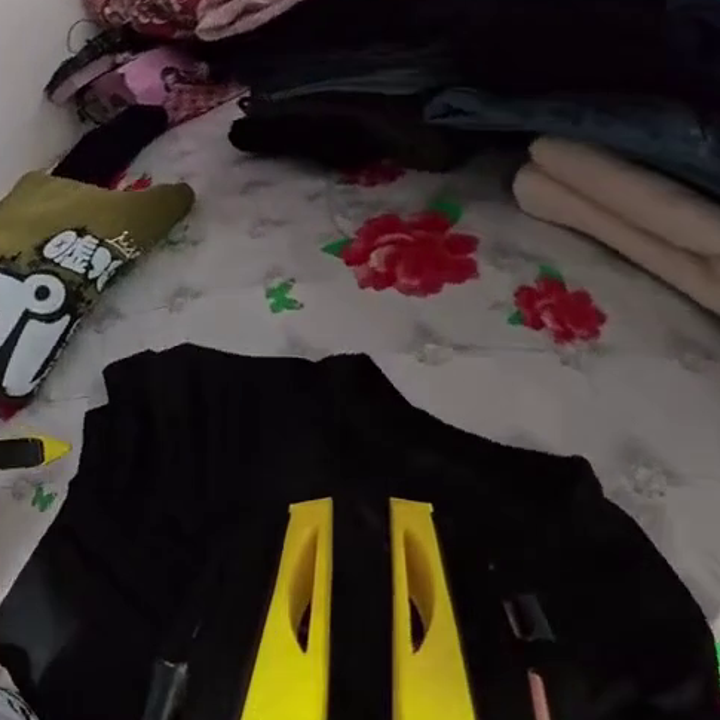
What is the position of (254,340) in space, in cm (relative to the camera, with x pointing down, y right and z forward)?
(-2.1, -9.7, 39.0)

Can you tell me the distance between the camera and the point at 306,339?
0.38 meters

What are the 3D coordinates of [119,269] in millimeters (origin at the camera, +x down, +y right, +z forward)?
(-147, -324, 538)

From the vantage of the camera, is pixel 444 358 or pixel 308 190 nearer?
pixel 444 358

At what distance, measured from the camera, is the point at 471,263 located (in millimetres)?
406

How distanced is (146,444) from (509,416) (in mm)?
288

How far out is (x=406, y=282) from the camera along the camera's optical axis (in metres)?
0.40

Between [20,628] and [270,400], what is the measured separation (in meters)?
0.30

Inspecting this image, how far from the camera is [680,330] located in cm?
32.5

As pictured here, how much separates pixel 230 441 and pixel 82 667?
0.700 ft

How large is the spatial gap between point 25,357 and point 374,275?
39.2 centimetres

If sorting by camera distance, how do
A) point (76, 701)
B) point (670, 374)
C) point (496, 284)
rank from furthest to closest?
1. point (496, 284)
2. point (670, 374)
3. point (76, 701)

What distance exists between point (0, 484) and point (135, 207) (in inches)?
14.84

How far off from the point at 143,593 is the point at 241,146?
64.2 cm

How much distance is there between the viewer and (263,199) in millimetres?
557

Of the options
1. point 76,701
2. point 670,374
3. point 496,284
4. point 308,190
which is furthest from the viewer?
point 308,190

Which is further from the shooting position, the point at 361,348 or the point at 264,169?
the point at 264,169

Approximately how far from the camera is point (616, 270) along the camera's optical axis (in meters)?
0.38

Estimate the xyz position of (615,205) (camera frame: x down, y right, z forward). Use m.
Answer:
(-0.157, 0.225, 0.344)

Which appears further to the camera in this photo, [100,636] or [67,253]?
[67,253]

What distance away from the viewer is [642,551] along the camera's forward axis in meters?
0.21

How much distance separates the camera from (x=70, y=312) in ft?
1.43

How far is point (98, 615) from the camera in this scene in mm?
231
